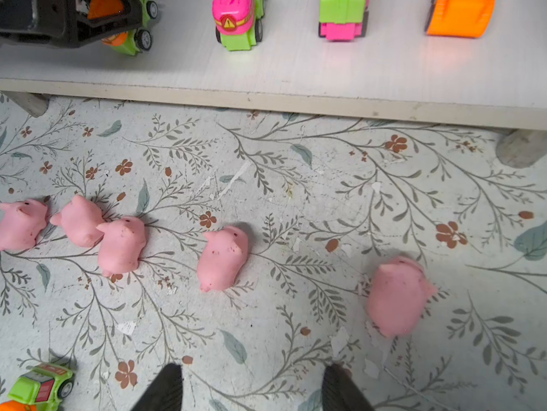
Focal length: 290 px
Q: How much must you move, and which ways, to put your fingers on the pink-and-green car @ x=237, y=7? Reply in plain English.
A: The fingertips need to go 0.3 inches left, 4.5 inches up and 5.8 inches forward.
